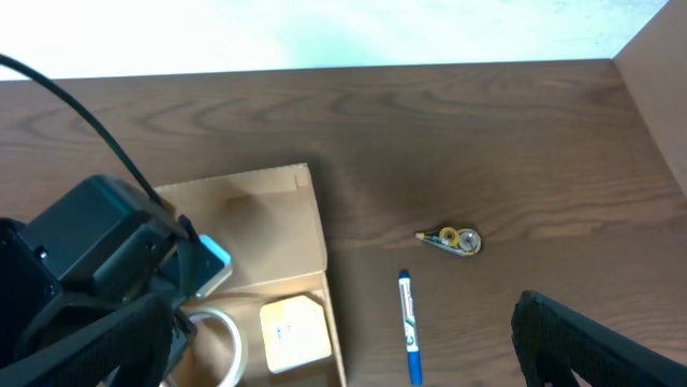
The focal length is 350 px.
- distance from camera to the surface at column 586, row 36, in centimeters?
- 62.4 cm.
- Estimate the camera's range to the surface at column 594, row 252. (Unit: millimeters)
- 516 mm.
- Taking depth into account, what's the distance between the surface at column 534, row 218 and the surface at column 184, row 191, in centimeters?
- 50.9 cm.
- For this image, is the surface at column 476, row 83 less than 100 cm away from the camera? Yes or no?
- Yes.
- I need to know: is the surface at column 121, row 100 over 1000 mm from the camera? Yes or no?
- No.
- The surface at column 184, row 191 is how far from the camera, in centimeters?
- 44.3 cm.
